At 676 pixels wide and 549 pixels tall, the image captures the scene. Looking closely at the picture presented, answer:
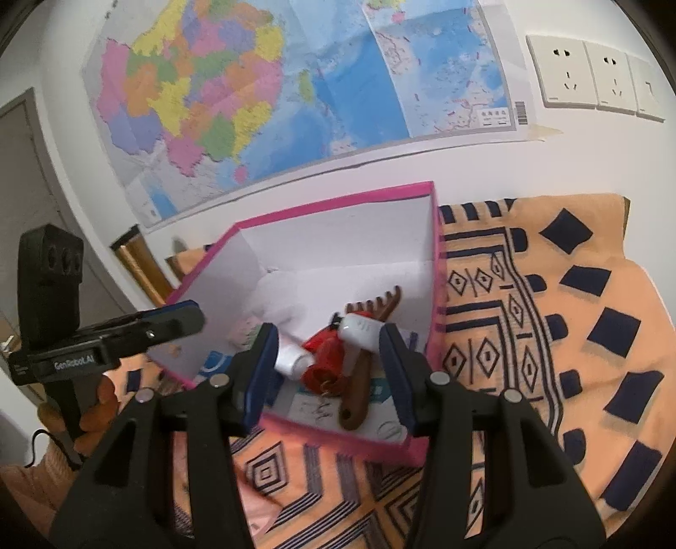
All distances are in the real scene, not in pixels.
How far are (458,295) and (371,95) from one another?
0.817ft

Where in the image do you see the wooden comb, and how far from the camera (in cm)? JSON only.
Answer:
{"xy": [368, 351], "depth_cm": 21.5}

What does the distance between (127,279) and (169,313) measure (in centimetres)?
140.1

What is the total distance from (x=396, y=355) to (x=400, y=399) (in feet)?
0.06

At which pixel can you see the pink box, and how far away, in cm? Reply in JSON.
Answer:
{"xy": [296, 213], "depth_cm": 33.1}

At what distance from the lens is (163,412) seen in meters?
0.06

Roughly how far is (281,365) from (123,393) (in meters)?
0.35

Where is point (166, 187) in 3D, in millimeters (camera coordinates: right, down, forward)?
(-374, -181, 499)

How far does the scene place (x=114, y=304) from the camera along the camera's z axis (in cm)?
108.1

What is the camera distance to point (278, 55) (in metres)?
0.25

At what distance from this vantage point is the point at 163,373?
0.33 m

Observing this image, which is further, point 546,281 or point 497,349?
point 546,281

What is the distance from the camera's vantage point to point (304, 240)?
1.168 feet

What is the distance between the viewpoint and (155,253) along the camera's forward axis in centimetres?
73.3

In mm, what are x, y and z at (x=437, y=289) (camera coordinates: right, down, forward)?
(65, 14, 145)

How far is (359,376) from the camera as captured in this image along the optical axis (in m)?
0.20

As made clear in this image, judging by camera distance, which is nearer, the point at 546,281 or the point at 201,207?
the point at 546,281

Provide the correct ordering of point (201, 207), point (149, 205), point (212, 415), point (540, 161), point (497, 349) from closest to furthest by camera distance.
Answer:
point (212, 415) < point (497, 349) < point (540, 161) < point (201, 207) < point (149, 205)

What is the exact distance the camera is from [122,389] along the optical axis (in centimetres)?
32.0
